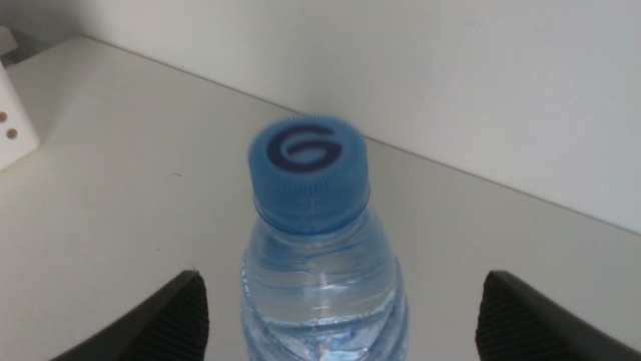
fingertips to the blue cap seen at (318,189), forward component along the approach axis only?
240 millimeters
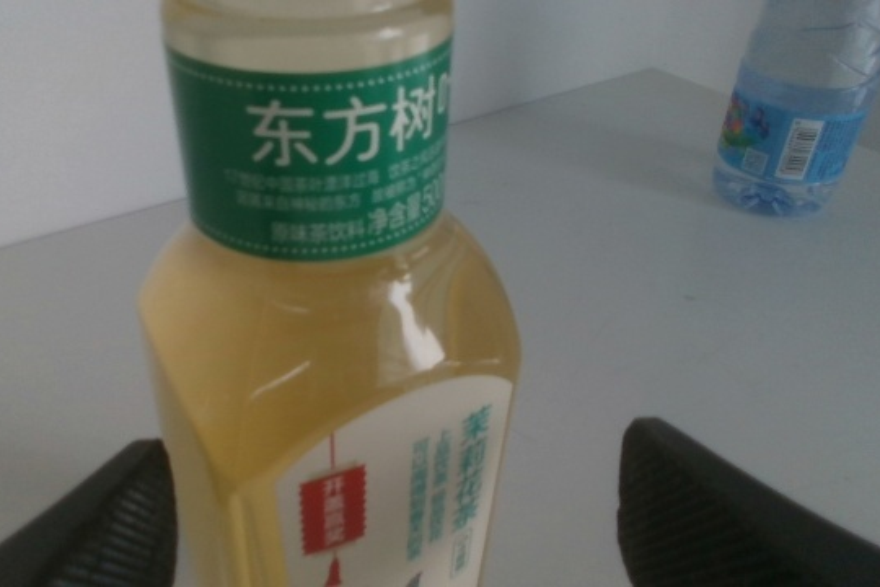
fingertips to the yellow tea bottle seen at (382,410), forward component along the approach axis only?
107 millimeters
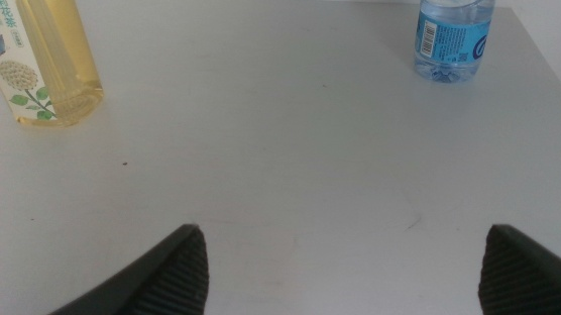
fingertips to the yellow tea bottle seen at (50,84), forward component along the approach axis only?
249 millimeters
